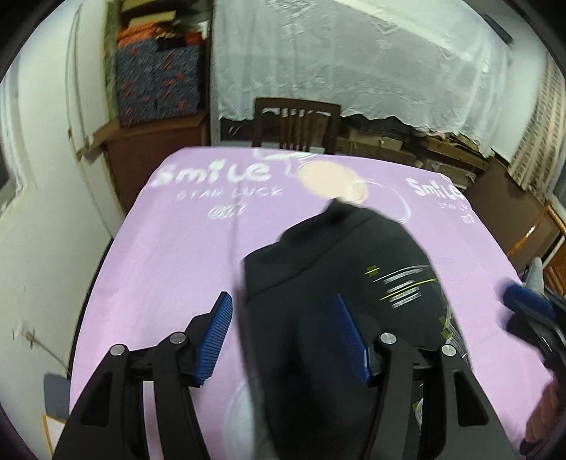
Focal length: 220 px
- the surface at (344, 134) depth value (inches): 41.1
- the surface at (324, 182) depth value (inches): 16.7
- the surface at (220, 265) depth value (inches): 10.3
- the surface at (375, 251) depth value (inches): 7.6
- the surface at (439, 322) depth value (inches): 5.2
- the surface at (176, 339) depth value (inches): 2.9
